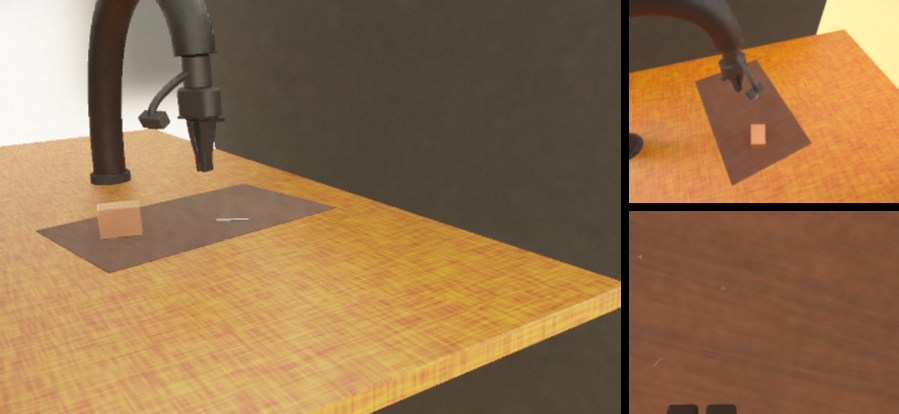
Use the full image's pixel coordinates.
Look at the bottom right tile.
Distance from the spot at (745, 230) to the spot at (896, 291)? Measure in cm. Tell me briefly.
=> approx 8.0 centimetres
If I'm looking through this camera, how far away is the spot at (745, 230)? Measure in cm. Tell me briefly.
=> Close to 17.9 centimetres.
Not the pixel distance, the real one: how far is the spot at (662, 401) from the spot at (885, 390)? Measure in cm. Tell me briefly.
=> The distance is about 12.4 centimetres.
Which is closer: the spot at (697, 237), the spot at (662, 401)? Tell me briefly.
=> The spot at (697, 237), by the look of it.
